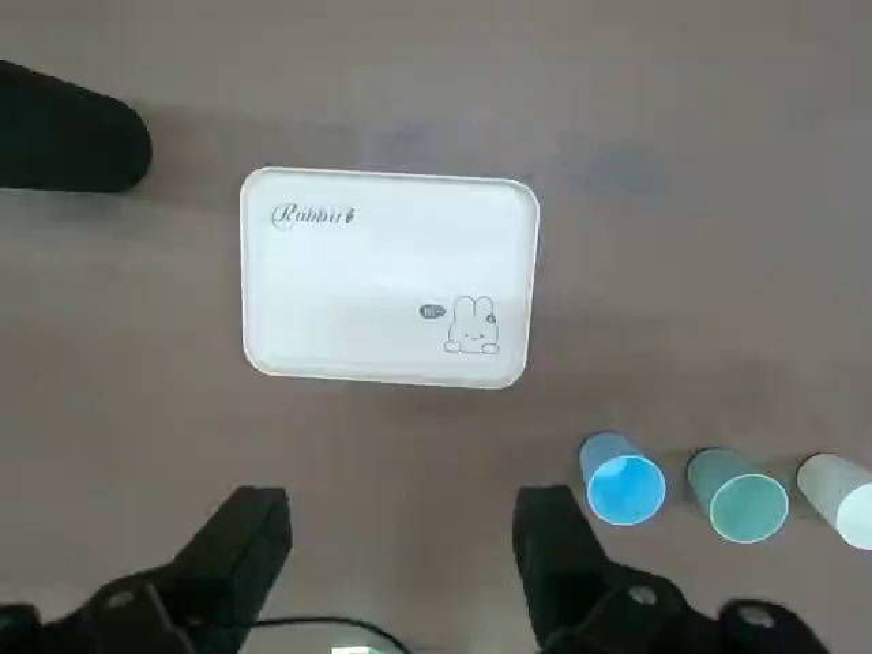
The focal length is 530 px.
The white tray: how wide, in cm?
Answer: Approx. 31.1 cm
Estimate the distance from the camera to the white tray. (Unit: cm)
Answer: Approx. 56.2 cm
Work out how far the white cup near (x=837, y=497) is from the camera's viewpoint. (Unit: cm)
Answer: Approx. 52.2 cm
